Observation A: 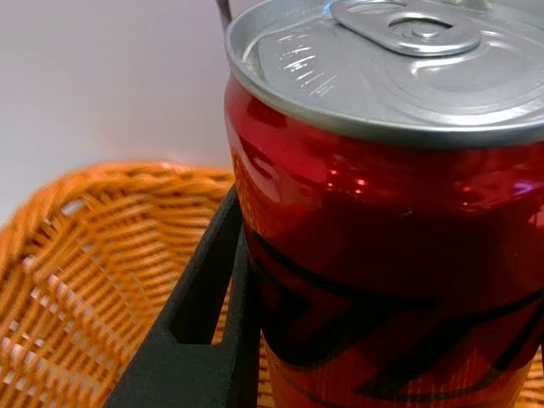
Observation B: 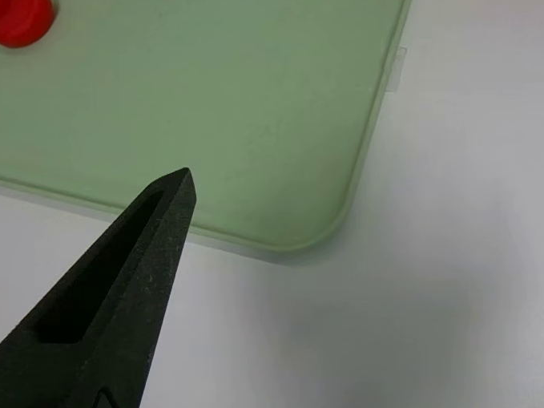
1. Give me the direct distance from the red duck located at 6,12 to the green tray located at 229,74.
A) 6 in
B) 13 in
A)
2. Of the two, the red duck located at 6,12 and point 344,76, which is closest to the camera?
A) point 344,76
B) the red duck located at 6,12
A)
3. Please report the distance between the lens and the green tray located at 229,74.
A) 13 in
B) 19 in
A)
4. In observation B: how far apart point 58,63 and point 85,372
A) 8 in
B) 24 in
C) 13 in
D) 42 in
C)
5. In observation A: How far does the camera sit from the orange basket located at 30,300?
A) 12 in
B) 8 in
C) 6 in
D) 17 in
B)
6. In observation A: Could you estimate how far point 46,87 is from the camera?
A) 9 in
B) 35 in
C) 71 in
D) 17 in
A)
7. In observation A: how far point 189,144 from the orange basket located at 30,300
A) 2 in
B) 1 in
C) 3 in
C)
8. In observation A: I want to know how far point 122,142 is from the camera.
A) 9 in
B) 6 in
A)
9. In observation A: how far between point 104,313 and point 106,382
1 in
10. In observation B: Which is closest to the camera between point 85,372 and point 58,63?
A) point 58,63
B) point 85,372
B)
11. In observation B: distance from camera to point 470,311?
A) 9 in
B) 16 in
A)
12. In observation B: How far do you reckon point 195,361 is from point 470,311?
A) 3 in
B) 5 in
B)
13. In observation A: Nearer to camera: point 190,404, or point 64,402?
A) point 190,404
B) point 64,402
A)
